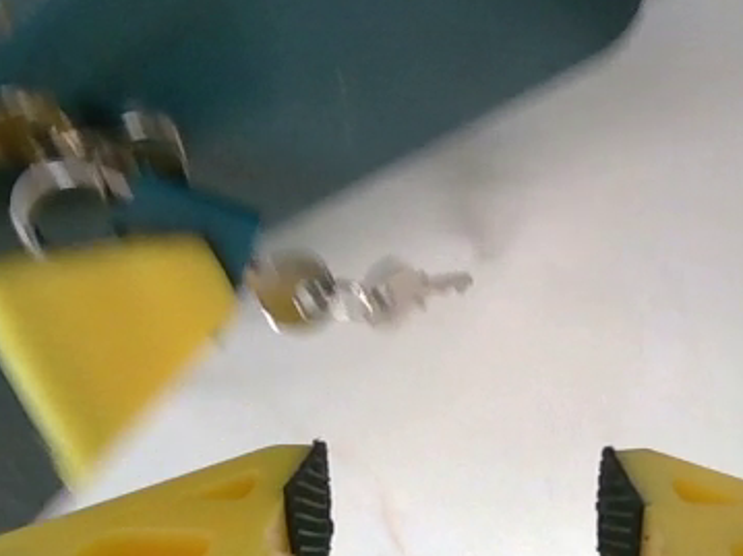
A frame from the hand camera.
Prompt: If the hand keeps moving straight where it points, how far until the fingertips are level with the padlock at (187,220) in centimetres? A rough figure will do. Spell it out.
Response: Five centimetres

Prompt: How much do the fingers need to go left or right to get in line with the padlock at (187,220) in centimetres? A rough figure will do. Spell it out.
Response: Left: five centimetres

